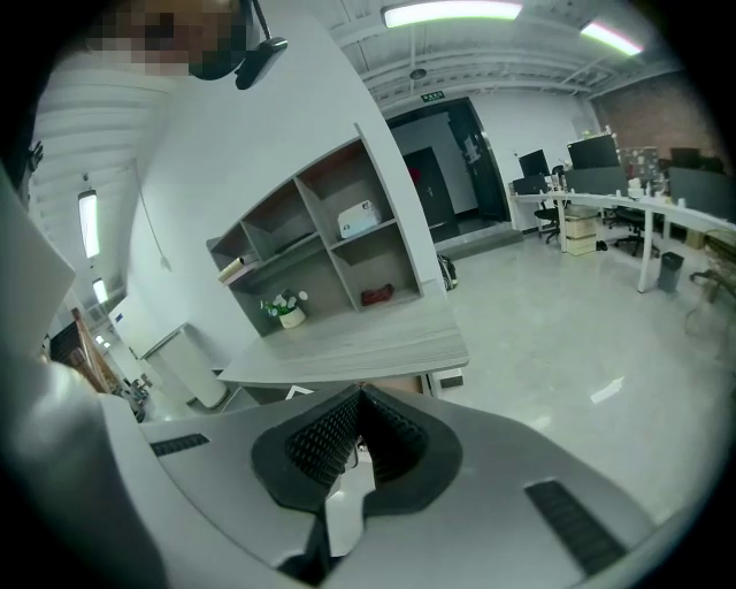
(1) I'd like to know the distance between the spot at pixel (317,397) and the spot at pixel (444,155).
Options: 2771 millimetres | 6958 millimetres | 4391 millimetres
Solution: 4391 millimetres
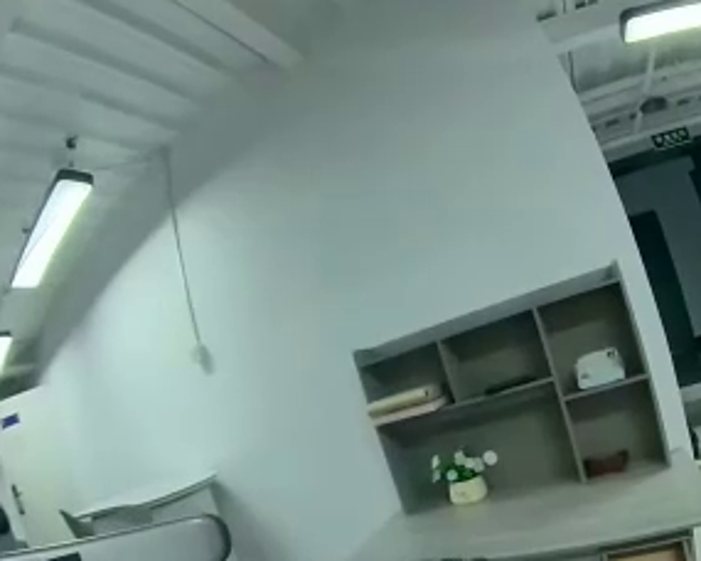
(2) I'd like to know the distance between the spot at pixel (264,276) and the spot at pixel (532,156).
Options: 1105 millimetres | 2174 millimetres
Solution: 1105 millimetres
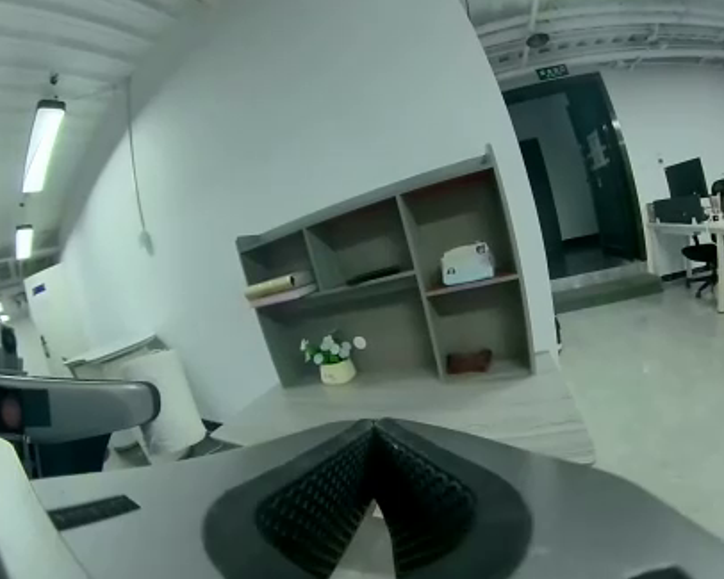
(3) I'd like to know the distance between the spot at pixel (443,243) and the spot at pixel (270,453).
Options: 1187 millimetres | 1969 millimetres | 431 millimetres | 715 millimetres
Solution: 715 millimetres
